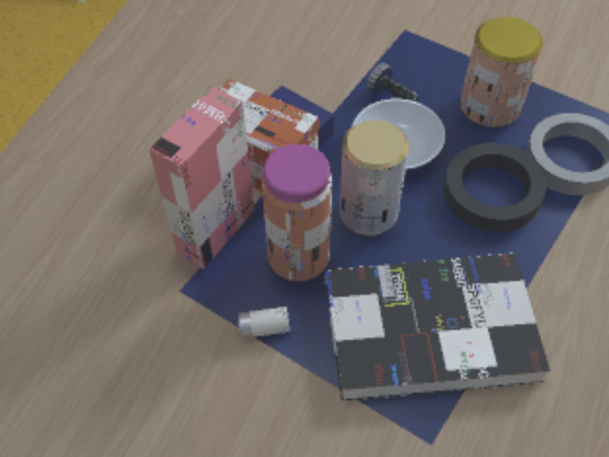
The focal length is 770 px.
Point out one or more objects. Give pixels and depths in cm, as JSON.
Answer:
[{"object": "book", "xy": [434, 327], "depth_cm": 76.9}, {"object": "can", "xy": [500, 71], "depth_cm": 88.0}]

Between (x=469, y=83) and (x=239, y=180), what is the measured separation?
12.15 inches

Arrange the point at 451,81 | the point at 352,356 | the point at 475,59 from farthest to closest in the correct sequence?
the point at 451,81 → the point at 475,59 → the point at 352,356

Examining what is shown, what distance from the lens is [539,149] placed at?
904 millimetres

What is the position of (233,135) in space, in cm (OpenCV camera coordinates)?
(-7.0, -9.1, 76.0)

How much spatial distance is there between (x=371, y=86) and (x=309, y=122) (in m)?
0.145

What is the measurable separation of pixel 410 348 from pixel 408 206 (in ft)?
0.644

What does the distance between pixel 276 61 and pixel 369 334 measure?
1.413 feet

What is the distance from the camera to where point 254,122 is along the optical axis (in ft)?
2.825

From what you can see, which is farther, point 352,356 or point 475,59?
point 475,59

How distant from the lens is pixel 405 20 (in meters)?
1.070

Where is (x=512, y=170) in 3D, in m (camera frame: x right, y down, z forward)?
(0.240, -0.066, 0.910)

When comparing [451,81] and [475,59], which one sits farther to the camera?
[451,81]

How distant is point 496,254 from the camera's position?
0.818 metres

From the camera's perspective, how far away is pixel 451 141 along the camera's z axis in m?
0.944

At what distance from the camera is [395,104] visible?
94.8cm

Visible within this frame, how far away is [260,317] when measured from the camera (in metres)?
0.778

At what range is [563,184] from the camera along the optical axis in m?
0.886
